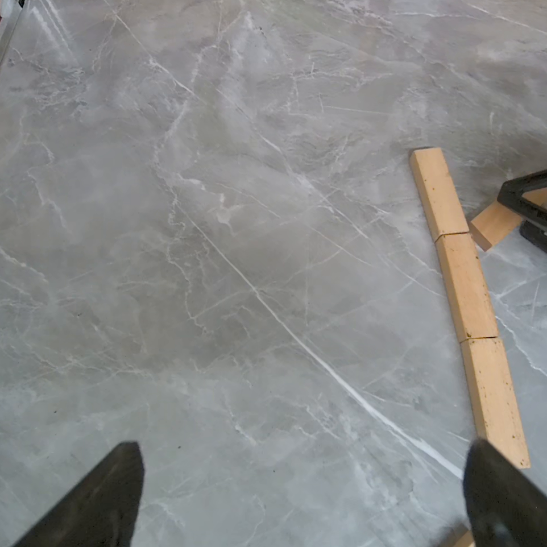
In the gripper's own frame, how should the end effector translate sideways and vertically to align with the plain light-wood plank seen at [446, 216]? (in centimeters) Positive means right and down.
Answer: [11.5, 2.8]
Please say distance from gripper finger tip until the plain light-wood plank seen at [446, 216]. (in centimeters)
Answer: 24.9
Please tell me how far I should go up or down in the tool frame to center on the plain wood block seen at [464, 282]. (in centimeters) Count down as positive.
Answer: 6.1
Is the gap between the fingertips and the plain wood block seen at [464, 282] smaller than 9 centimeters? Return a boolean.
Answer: False
